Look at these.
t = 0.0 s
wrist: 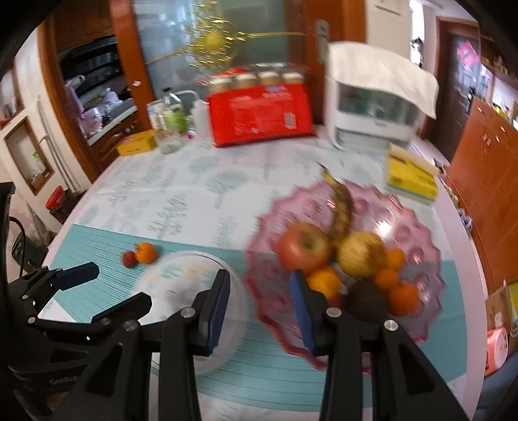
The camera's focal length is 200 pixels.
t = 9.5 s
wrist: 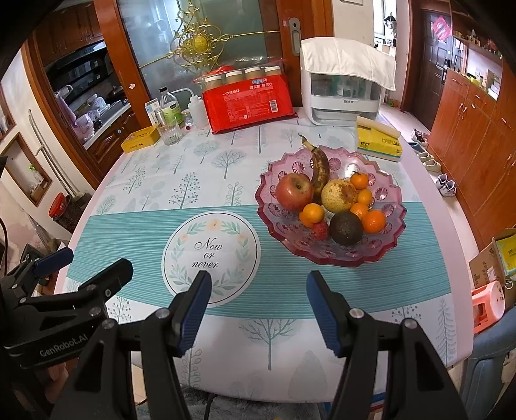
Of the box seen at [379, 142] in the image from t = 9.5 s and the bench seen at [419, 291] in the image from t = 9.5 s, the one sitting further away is the box.
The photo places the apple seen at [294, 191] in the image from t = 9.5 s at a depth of 0.313 m.
